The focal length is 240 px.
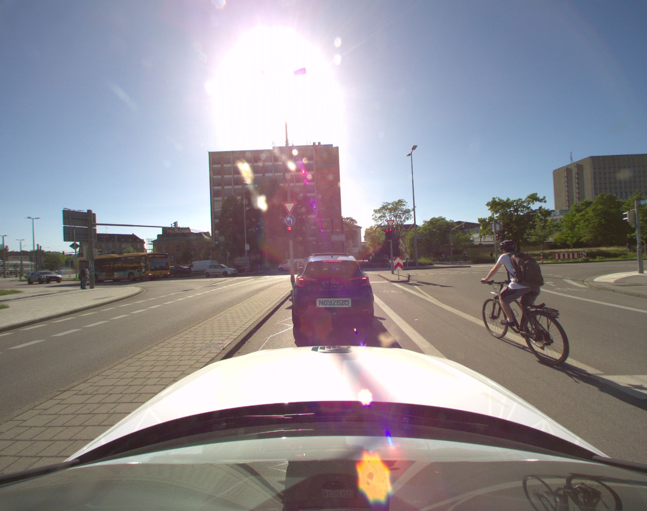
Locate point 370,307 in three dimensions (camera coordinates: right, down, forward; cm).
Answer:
(88, 108, 503)

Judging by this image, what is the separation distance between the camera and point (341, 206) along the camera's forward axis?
80.0 m

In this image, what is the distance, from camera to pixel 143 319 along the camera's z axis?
6.64 m

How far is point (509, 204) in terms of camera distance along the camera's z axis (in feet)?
149

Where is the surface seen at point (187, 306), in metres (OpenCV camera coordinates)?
(-4.81, 1.77, 8.26)

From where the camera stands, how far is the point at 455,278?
13.9 metres

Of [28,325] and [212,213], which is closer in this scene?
[28,325]

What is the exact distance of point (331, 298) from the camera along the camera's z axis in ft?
16.4

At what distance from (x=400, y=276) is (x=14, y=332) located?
50.6 feet

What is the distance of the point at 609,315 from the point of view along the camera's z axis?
5.62 meters

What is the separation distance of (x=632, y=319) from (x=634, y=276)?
29.6ft

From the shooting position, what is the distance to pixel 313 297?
4956 mm

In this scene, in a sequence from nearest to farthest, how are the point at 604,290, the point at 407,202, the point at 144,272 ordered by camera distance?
the point at 604,290, the point at 144,272, the point at 407,202

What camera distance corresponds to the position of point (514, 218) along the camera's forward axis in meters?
43.6

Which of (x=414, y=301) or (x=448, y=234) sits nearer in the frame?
(x=414, y=301)

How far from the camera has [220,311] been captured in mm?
6441

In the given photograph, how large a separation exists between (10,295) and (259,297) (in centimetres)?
2044

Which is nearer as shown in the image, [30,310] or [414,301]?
[414,301]

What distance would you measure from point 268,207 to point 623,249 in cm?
6478

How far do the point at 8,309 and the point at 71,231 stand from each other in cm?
1107

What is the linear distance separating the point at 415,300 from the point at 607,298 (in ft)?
19.1

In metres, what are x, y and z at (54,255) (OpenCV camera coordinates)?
(-62.54, 0.32, 55.39)

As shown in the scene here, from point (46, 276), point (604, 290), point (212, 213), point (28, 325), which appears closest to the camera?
point (28, 325)
